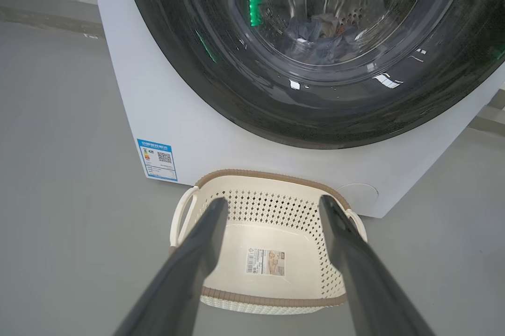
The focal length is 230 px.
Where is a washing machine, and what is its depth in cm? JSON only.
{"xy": [325, 91], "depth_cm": 33.2}
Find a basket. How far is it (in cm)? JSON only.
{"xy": [275, 278], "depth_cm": 42.8}
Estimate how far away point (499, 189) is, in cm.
80.6
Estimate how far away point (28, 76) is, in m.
0.691
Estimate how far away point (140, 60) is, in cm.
32.8
